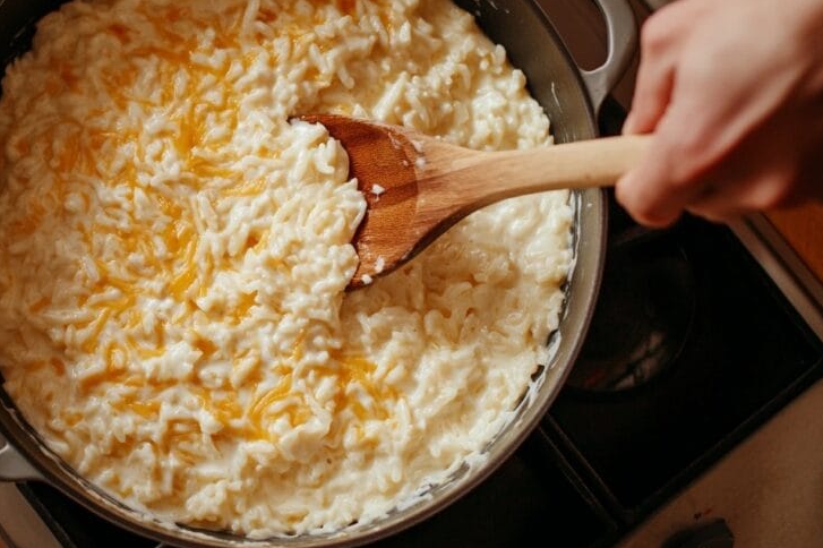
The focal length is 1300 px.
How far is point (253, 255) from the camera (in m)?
0.607
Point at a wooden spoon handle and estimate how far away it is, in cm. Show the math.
Position in the image: (547, 168)
Opposite edges: (443, 179), (642, 154)
Apparent size = √((642 − 443)² + (179 − 154)²) = 201 px
Physical size ≈ 8.2 cm
Distance = focal length × physical size / apparent size = 1300 × 8.2 / 201 = 53.0 cm
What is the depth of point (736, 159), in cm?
44.0
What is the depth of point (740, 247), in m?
0.631
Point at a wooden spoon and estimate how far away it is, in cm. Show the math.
Position in the image: (453, 180)
Opposite edges: (366, 194), (641, 153)
Apparent size = √((641 − 366)² + (194 − 153)²) = 278 px
Physical size ≈ 12.4 cm
Distance = focal length × physical size / apparent size = 1300 × 12.4 / 278 = 58.0 cm
